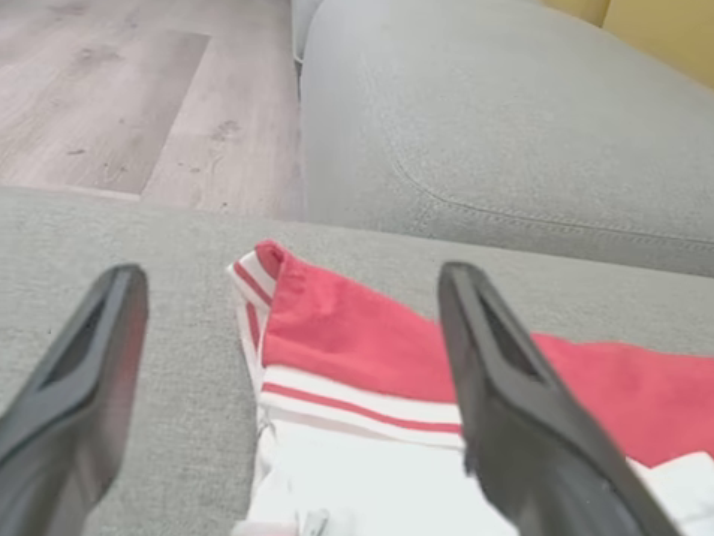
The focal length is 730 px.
Question: Seen from the camera, which is farther off, the point at (71, 175) or the point at (154, 518)?
Answer: The point at (71, 175) is the more distant one.

Question: Work out how far the point at (529, 20) is from the camera's viewpoint.
Answer: The point at (529, 20) sits about 125.6 cm away.

Question: From this vantage point, how far off is the point at (226, 60)?
Answer: The point at (226, 60) sits about 198.6 cm away.

Question: What's the distance from my viewpoint to the point at (499, 193)?
Answer: The depth is 58.7 cm.

Question: What's the camera depth reading for the point at (470, 151)?
Answer: I'd estimate 62.9 cm.

Question: How far do you reckon the point at (71, 175) is from the point at (499, 193)?
Answer: That's roughly 84.9 cm.

Question: How far is the point at (397, 430) away from the point at (470, 151)?
Answer: It comes to 43.0 cm.

